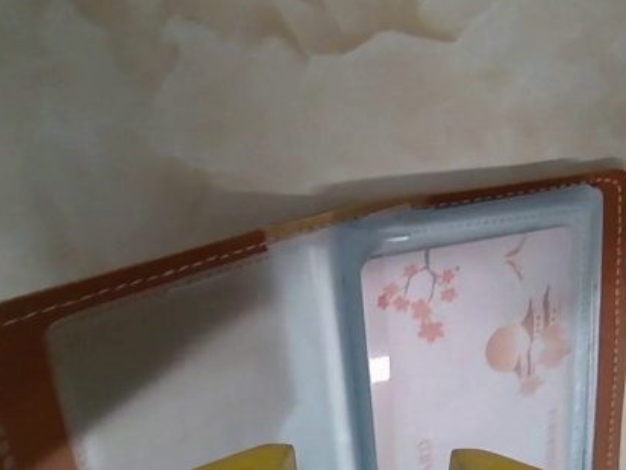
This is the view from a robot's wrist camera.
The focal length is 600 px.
<question>Please report the distance between the lens and pixel (97, 199).
a: 21.4 cm
b: 13.0 cm</question>
<answer>b</answer>
<question>Can you estimate how far pixel (341, 449) is from the pale pink credit card at (479, 360)?
a: 6.2 cm
b: 4.0 cm</question>
<answer>b</answer>
<question>Work out how far the pale pink credit card at (479, 360) is from the camera's viewpoint.
a: 6.7 cm
b: 30.3 cm
c: 3.1 cm
d: 14.2 cm</question>
<answer>d</answer>
<question>distance from camera to pixel (605, 267)?
a: 15.4 cm
b: 9.6 cm</question>
<answer>a</answer>
<question>How far away from the viewer does pixel (563, 34) sit?
a: 26.8 cm
b: 14.2 cm</question>
<answer>b</answer>
<question>distance camera pixel (341, 449)
a: 14.1 cm
b: 7.2 cm
c: 3.7 cm</question>
<answer>a</answer>
<question>Say the depth of pixel (12, 88).
a: 12.2 cm
b: 7.8 cm
c: 5.0 cm</question>
<answer>a</answer>
